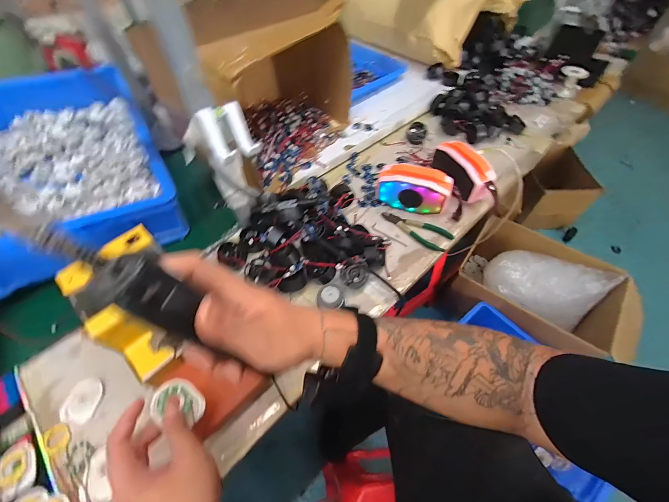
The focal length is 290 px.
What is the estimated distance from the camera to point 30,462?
0.396 meters

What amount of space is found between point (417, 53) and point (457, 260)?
68.0cm

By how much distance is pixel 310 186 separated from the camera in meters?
0.604

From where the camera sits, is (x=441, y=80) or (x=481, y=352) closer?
(x=481, y=352)

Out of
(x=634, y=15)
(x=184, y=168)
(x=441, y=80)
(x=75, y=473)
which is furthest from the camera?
(x=634, y=15)

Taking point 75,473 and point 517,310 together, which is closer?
point 75,473

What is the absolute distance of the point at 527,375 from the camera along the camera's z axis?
278 millimetres

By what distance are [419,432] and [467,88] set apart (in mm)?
888

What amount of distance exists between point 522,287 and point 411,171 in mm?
778

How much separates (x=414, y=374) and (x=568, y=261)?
3.684 ft

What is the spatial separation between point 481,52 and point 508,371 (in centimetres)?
107.2

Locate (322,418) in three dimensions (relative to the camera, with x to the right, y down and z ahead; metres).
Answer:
(-0.038, 0.528, 0.920)

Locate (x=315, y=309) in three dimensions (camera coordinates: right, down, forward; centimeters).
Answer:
(-1.8, 5.5, 27.2)

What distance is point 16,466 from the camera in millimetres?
396

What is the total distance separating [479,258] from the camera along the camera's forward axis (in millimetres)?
1361

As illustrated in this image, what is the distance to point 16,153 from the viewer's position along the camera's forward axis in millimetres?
690

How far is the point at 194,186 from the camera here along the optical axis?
0.770 m

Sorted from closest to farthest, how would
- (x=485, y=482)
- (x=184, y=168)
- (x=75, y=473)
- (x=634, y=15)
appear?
(x=75, y=473), (x=485, y=482), (x=184, y=168), (x=634, y=15)

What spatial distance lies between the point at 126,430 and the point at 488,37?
1.322 m

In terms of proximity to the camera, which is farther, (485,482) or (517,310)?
(517,310)

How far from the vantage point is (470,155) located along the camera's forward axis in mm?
606

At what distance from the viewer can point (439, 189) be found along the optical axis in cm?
57.2

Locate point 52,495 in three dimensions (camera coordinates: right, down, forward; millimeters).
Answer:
(-363, 314, 375)
